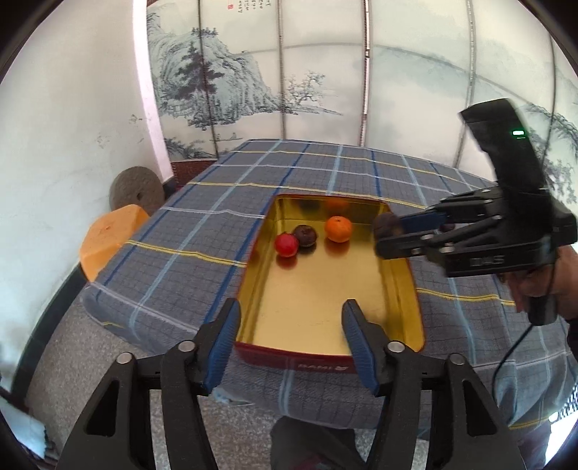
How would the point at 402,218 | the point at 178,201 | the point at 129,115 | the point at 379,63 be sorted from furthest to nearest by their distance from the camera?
the point at 129,115, the point at 379,63, the point at 178,201, the point at 402,218

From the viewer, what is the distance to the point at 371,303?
0.803 ft

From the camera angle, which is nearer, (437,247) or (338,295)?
(437,247)

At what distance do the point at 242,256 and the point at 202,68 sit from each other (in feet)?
4.503

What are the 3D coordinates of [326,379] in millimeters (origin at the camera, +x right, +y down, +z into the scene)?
(35, 129, 183)

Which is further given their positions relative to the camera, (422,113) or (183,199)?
(422,113)

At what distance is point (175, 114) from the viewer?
48.53 inches

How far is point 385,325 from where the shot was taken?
0.220 metres

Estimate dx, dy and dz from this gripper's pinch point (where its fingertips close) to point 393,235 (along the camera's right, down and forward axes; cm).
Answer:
(8.8, -4.3, 4.4)

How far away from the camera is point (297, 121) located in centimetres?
108.6

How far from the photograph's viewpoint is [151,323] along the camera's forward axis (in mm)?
224

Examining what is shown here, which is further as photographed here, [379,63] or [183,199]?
[379,63]

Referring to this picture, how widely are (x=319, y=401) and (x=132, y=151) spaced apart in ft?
5.924

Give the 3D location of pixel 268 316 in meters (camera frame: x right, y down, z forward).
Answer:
(-0.024, 0.080, 0.238)

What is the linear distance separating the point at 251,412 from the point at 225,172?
0.778 meters

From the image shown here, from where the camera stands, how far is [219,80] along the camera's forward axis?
1023 mm

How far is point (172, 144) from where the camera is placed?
1419mm

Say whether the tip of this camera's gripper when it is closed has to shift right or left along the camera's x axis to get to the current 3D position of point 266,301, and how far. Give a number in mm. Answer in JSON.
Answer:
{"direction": "left", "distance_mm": 27}

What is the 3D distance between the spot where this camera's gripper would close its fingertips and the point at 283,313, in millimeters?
119

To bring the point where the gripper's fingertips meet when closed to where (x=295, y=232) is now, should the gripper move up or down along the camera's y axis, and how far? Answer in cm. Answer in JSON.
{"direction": "up", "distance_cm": 5.2}

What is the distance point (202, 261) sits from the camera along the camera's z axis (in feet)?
0.997

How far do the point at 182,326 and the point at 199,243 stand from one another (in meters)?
0.146

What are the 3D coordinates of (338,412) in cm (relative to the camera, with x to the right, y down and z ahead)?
(4.5, 15.7, 16.2)

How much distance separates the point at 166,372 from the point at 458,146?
3.960 feet

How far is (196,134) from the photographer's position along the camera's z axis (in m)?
1.326

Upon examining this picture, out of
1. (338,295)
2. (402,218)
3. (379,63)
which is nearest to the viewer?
(402,218)

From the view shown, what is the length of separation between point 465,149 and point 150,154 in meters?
2.076
